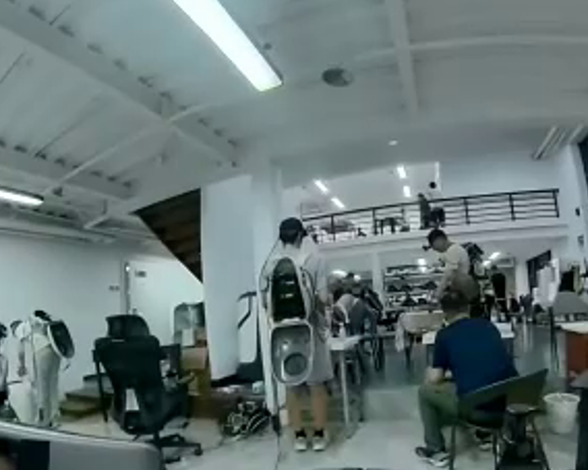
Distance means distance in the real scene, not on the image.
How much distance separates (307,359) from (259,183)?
186.6cm

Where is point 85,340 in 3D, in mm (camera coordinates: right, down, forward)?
(-3336, 1456, 4510)

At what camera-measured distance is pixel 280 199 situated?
3377mm

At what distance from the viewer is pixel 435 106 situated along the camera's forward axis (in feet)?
8.675

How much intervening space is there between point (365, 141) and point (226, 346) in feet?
8.734

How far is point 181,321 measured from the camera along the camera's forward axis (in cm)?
454.9

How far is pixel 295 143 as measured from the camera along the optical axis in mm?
3176

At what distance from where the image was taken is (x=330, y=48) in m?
2.208

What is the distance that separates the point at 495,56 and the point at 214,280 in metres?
3.435

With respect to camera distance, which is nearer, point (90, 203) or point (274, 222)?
point (274, 222)

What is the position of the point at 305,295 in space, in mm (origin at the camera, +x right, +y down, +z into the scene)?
(70, 395, 2084)

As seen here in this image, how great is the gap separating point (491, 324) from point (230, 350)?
2861mm

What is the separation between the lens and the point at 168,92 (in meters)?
2.608

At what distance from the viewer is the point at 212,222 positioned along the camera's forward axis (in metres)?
3.765

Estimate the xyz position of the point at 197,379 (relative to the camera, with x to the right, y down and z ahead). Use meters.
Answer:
(-1.151, 1.577, 3.331)

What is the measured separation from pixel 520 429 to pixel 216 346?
3.498 m

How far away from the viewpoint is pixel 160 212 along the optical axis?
14.991ft

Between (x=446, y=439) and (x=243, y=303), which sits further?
(x=243, y=303)

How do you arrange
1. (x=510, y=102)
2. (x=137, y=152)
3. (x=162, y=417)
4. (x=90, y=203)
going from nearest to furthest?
(x=162, y=417) → (x=510, y=102) → (x=137, y=152) → (x=90, y=203)

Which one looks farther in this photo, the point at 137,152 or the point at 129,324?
the point at 137,152

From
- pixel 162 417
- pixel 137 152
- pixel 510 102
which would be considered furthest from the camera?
pixel 137 152

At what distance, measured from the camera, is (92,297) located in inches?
185.95

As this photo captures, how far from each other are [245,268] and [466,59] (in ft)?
10.076
